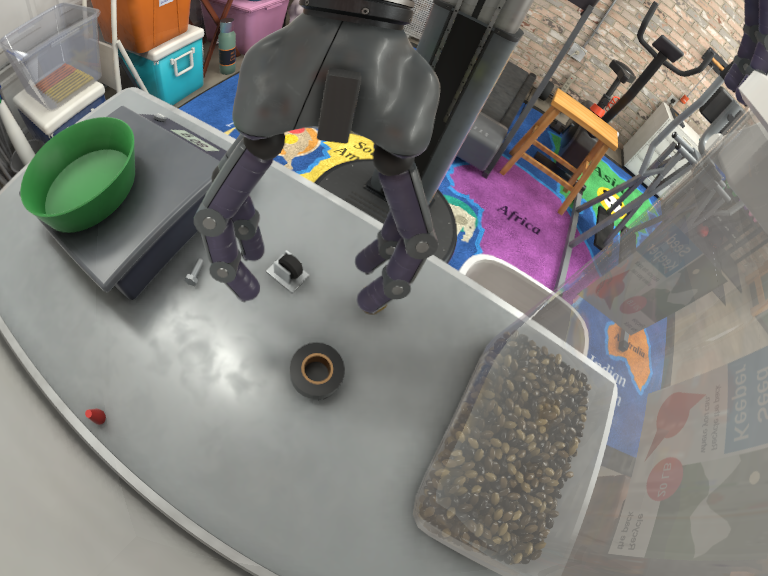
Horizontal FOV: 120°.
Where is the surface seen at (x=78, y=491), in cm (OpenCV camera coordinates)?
(-22.7, 15.1, 17.5)

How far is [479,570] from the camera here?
0.963ft

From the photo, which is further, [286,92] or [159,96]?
[159,96]

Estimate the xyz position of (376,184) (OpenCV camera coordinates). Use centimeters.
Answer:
(-2.8, -38.6, 133.3)

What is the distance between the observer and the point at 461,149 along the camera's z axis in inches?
73.81

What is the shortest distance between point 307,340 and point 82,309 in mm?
263

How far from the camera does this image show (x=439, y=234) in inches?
53.33

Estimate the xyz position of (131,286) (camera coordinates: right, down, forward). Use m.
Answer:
(-0.257, -0.002, 0.312)

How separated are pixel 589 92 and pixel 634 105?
42.9 centimetres

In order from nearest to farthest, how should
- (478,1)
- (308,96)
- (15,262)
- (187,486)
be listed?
1. (308,96)
2. (187,486)
3. (15,262)
4. (478,1)

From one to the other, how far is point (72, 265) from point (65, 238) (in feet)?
0.245

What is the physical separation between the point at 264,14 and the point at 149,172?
2.289 meters

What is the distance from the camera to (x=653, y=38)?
6.149 ft

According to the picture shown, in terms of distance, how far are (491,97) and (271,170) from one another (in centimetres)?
223.8

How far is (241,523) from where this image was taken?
0.269m

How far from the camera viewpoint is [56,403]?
0.260 metres

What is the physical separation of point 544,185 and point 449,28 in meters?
1.599

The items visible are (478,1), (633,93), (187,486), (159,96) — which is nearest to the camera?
(187,486)

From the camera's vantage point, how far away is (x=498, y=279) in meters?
0.963

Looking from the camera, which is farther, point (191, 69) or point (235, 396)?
point (191, 69)

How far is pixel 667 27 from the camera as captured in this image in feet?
5.677

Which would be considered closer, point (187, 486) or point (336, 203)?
point (187, 486)

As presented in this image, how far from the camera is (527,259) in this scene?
1.775 m
